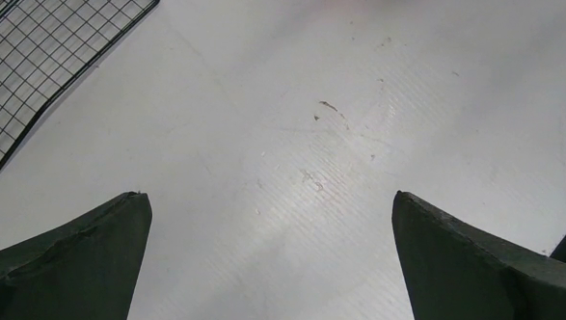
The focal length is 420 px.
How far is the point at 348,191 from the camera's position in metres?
0.367

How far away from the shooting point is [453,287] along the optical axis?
10.0cm

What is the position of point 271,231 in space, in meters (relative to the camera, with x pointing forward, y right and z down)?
(0.355, -0.010, 0.060)

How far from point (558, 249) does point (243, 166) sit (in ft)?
0.947

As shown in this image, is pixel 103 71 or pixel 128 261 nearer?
pixel 128 261

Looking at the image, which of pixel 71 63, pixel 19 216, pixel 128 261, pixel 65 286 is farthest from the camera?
pixel 71 63

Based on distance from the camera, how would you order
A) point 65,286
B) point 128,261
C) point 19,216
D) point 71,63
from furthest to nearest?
point 71,63 > point 19,216 > point 128,261 > point 65,286

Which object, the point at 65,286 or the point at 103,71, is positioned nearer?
the point at 65,286

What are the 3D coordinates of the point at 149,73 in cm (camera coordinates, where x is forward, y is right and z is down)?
(37.0, -11.9, -7.7)

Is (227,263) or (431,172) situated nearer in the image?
(227,263)

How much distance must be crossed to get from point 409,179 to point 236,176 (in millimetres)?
152

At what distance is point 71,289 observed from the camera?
9.3cm

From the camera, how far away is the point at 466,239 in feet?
0.319

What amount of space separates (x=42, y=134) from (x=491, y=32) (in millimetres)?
426

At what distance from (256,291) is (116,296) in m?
0.238

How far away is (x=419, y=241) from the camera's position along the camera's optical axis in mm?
122

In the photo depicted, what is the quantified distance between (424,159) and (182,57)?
237 millimetres

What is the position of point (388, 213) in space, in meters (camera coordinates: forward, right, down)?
(0.366, 0.091, 0.046)

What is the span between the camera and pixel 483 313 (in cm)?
8.6

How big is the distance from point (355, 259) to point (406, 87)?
164mm

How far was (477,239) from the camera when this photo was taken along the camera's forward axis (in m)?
0.098

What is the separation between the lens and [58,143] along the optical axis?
0.352m

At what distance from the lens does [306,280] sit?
13.78 inches
